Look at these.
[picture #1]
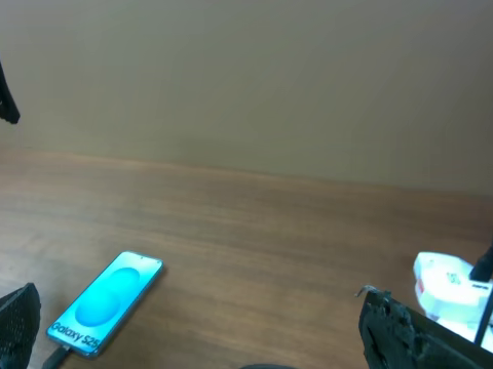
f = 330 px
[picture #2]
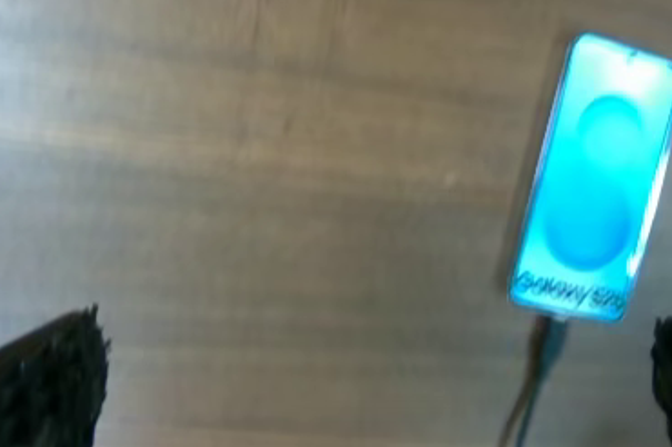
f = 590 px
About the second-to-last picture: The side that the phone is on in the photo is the left.
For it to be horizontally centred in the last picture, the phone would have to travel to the left.
